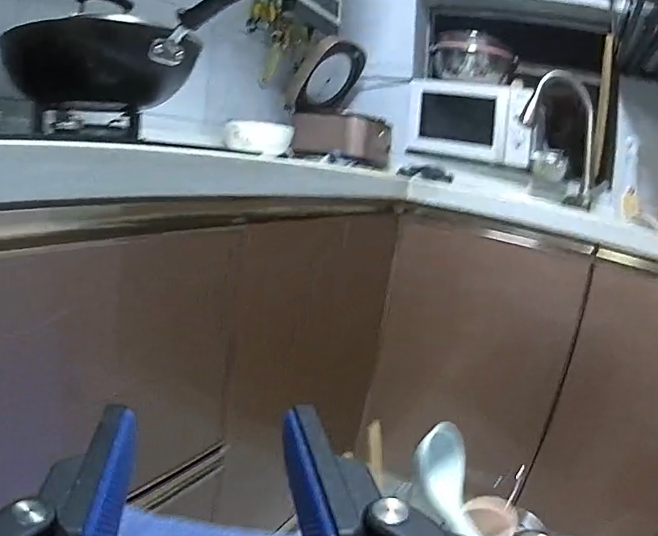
[INFO] depth reading for the blue spoon seen at x=440, y=471: 29.4 cm
[INFO] distance camera to the surface at x=309, y=348: 81.5 cm
[INFO] real distance the surface at x=309, y=348 to the blue spoon seen at x=440, y=471: 53.1 cm
[INFO] farther from lens, the surface at x=190, y=421 or the surface at x=513, y=65: The surface at x=513, y=65
[INFO] camera-to-surface at x=107, y=187 distance: 37.1 cm
[INFO] measured depth of the surface at x=56, y=168: 32.1 cm
